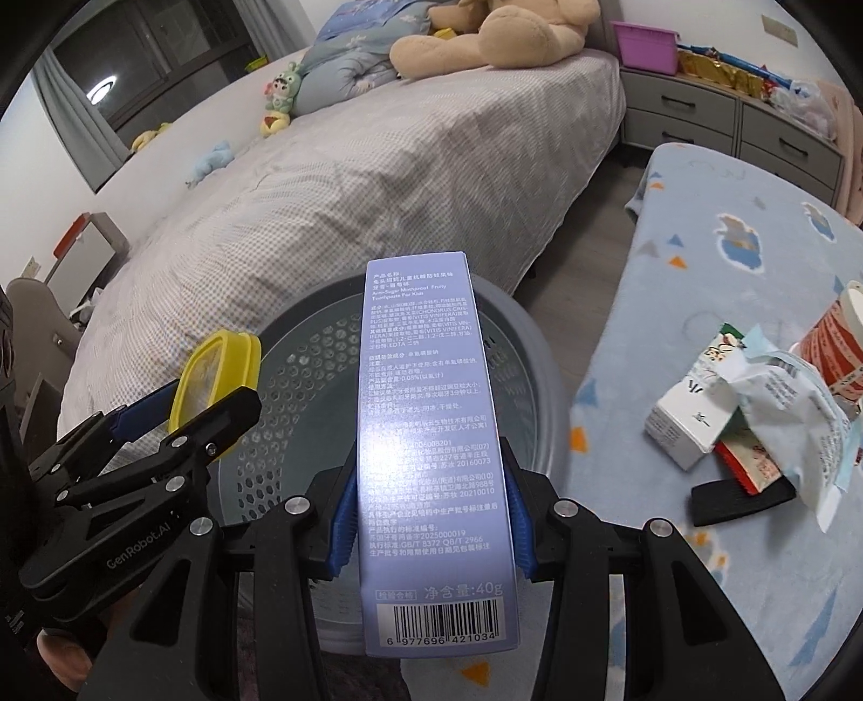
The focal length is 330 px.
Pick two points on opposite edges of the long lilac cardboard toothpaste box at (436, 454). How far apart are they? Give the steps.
Physical size ~ 4.2 cm
Edge pixels: (358, 461), (499, 450)
Apparent size = sqrt((499 - 358)**2 + (461 - 450)**2) = 141 px
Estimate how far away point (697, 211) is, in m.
0.221
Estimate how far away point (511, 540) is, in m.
0.080
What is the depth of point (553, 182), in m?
0.610
